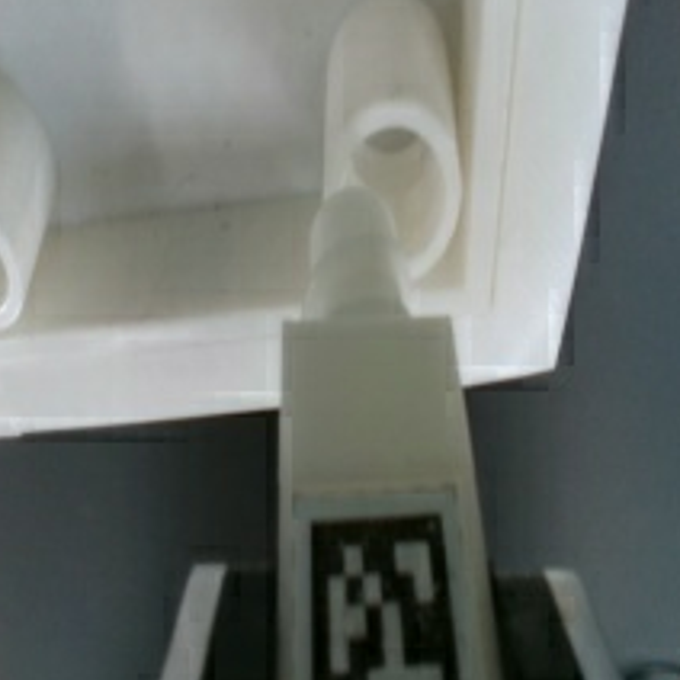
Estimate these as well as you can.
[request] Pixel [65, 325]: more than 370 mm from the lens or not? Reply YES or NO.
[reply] NO
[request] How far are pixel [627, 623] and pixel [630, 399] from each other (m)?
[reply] ~0.139 m
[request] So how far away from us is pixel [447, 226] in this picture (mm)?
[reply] ~126 mm
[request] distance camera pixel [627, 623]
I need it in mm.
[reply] ~304 mm
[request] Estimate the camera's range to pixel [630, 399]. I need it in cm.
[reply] ~20.6 cm
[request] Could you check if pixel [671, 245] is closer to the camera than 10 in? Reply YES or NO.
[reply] YES
